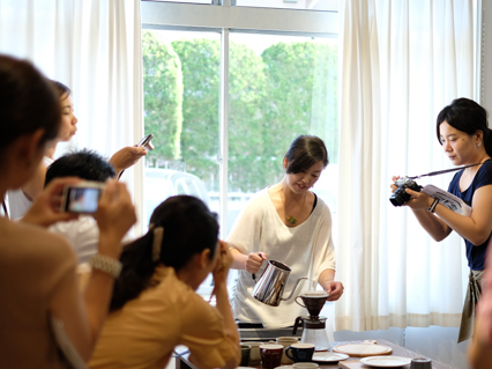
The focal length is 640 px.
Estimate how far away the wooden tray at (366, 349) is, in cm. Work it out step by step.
Opposite edges: (333, 351), (390, 346)
True span ≈ 21.9 cm
Span in the image = √((390 - 333)² + (351 - 346)²) = 57 px
Distance from the camera = focal length · true span / span in the image = 640 · 21.9 / 57 = 245.9 cm
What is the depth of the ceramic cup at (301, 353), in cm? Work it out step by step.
Opposite edges: (283, 351), (314, 350)
True span ≈ 10.7 cm
Span in the image = √((314 - 283)² + (351 - 350)²) = 31 px
Distance from the camera = focal length · true span / span in the image = 640 · 10.7 / 31 = 220.9 cm
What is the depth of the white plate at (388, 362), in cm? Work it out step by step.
Opposite edges: (359, 360), (411, 360)
True span ≈ 17.9 cm
Span in the image = 411 - 359 = 52 px
Distance from the camera = focal length · true span / span in the image = 640 · 17.9 / 52 = 220.3 cm
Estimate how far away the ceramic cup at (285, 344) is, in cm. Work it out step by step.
Opposite edges: (286, 336), (286, 364)
True span ≈ 10.6 cm
Span in the image = 364 - 336 = 28 px
Distance from the camera = focal length · true span / span in the image = 640 · 10.6 / 28 = 242.3 cm
